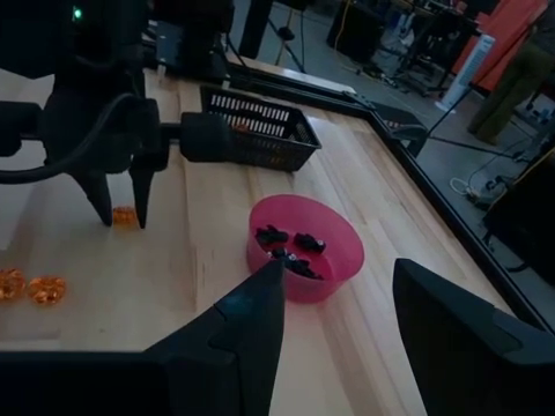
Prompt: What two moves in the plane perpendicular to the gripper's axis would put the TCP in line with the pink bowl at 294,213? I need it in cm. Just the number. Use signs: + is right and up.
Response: (-2.0, -9.3)

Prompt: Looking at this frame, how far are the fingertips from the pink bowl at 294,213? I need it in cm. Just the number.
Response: 30.4

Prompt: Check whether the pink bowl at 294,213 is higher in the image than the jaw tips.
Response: yes

